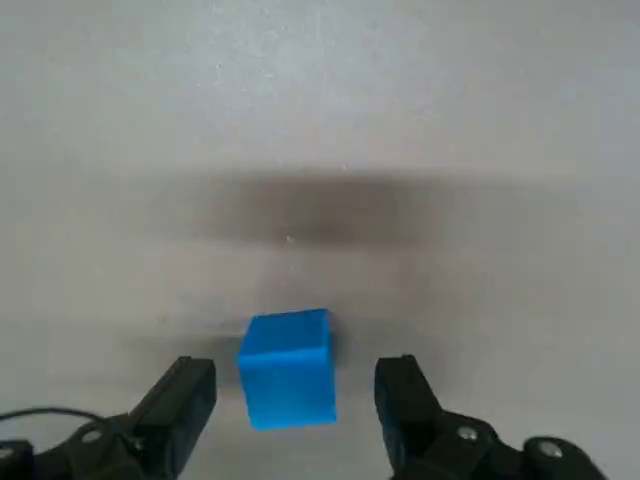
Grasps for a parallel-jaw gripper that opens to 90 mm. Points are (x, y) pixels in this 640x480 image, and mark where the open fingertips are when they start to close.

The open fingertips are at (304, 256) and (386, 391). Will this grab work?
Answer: No

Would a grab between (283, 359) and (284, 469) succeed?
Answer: No

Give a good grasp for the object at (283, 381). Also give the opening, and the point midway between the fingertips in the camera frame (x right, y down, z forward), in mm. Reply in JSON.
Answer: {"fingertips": [[231, 361], [356, 346]], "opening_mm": 58, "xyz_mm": [-13, 50, 176]}

